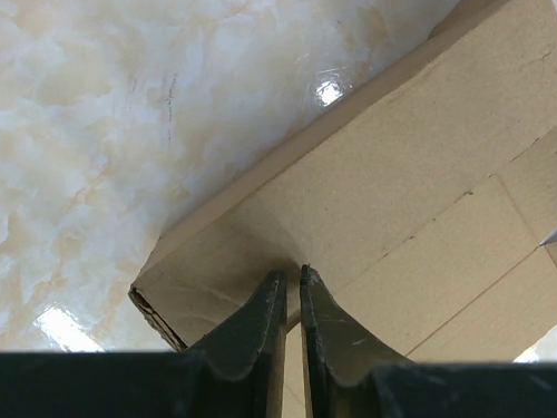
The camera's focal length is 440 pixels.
Input: Depth estimate for point (31, 194), please. Answer in millimeters. A rough figure will do.
Output: 215 millimetres.
Input: How far does point (300, 221) lie from the point of view of this shot? Answer in millimeters. A rough figure will do.
Output: 145 millimetres.
Input: What is the depth value of point (515, 200)? Answer in millimeters. A rough figure will do.
Output: 253 millimetres.
Input: Work out how far point (117, 84) is from the camera's viewpoint. Answer in millimeters. A rough figure will do.
Output: 217 millimetres.
